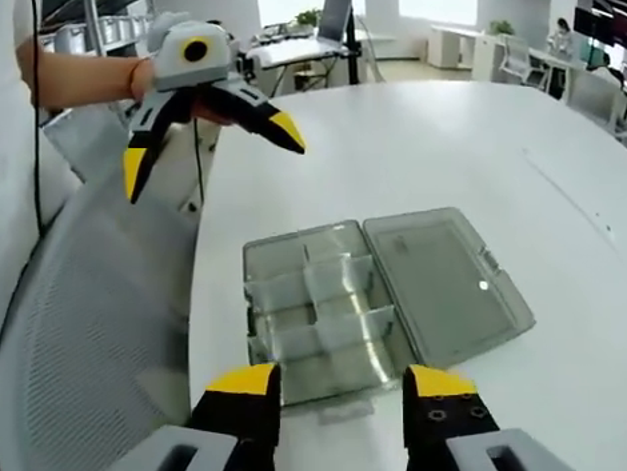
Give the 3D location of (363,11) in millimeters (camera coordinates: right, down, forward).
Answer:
(686, -3617, 3437)

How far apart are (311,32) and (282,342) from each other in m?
3.131

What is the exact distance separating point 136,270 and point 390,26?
5030 mm

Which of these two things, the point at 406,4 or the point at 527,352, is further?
the point at 406,4

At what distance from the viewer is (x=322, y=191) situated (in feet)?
1.275

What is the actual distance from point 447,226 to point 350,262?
125 mm

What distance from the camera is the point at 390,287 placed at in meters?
0.220

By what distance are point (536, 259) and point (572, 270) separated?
57 millimetres

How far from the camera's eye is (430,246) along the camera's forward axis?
0.263 metres

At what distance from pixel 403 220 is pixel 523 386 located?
8.07 inches

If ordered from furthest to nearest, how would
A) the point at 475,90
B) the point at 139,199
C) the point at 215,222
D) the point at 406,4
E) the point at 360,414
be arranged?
the point at 406,4
the point at 475,90
the point at 215,222
the point at 139,199
the point at 360,414

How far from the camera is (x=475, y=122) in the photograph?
0.517 meters

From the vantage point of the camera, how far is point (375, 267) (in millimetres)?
239

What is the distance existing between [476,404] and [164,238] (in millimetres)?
351

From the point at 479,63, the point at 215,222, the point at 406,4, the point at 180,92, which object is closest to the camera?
the point at 180,92

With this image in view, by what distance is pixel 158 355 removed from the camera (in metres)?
0.232

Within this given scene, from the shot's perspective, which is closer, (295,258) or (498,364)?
(498,364)

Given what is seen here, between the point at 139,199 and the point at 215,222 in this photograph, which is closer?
the point at 139,199

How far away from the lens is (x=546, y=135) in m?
0.470

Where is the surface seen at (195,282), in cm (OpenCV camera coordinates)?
(-13.8, 5.3, 30.5)

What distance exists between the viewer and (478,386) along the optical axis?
0.180 m

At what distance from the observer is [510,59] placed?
7.483 ft

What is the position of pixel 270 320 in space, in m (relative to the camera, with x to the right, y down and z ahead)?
(-0.042, 0.080, 0.257)
